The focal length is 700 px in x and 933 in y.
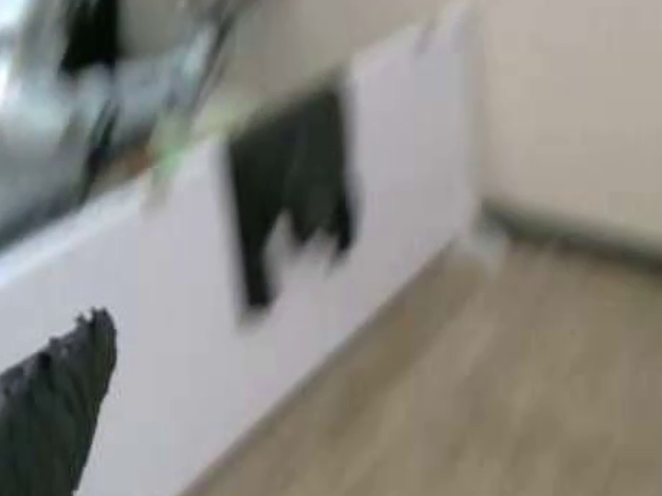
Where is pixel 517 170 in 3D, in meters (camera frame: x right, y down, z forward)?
(0.444, -0.136, 1.684)

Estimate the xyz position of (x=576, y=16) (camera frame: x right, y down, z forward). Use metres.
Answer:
(0.505, -0.354, 1.473)

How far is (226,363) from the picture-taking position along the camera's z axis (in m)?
1.199

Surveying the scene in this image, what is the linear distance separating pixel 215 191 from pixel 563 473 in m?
0.655

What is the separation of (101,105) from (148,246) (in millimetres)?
331

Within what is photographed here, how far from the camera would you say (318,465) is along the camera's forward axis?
3.933 feet

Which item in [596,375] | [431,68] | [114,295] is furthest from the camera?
[431,68]

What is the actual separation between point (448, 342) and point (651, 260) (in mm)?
488

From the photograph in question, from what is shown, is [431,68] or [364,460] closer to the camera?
[364,460]

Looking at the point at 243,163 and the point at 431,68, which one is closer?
the point at 243,163

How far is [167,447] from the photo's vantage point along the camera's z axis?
112.7 cm

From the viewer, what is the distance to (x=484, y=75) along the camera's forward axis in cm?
166.2

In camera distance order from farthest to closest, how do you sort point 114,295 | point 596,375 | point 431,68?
point 431,68 > point 596,375 > point 114,295

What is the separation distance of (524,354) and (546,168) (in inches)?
16.44

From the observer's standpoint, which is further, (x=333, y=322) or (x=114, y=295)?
(x=333, y=322)

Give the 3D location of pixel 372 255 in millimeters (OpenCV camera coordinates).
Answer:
(86, 14, 1466)

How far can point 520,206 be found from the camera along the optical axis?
170.6cm

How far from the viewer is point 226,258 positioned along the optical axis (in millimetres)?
1174

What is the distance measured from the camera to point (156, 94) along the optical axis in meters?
1.384

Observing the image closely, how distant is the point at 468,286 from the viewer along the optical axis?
1.573m

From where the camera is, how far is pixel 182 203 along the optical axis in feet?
3.595

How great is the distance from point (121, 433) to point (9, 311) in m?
0.232

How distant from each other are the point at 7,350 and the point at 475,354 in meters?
0.844
